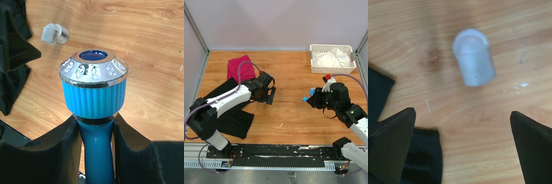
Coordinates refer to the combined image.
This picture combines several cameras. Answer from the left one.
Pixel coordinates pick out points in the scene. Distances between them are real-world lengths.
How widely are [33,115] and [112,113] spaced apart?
0.383 meters

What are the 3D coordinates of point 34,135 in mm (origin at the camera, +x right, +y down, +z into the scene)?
(-145, 110, 433)

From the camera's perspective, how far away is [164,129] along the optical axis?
282 millimetres

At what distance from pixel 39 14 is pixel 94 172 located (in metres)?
0.453

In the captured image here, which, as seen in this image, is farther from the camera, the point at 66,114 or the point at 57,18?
the point at 57,18

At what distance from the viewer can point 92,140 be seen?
10.3 centimetres

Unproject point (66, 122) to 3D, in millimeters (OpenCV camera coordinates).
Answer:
(-16, 20, 110)

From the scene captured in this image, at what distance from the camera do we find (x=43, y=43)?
436 millimetres

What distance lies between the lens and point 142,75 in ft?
1.006

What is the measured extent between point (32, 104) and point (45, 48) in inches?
5.92

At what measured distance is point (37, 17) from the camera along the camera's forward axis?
0.451m

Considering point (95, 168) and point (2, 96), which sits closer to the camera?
point (95, 168)

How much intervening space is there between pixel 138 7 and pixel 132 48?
0.082 m

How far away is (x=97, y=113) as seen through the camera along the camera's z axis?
0.093 metres

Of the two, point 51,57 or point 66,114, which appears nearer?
point 66,114

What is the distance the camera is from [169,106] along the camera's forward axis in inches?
11.02

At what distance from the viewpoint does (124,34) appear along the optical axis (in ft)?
1.079
